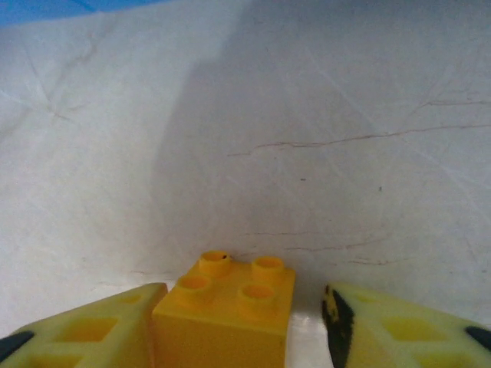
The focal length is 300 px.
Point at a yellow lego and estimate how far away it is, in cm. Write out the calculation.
Location: (224, 316)
Edges: (154, 309), (289, 309)
Span in pixels = 289 − 154 = 135 px
Real span ≈ 3.3 cm
Depth = focal length × real span ÷ span in pixels = 300 × 3.3 ÷ 135 = 7.3 cm
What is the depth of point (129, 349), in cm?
6.3
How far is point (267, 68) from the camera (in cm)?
8.5
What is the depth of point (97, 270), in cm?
11.1
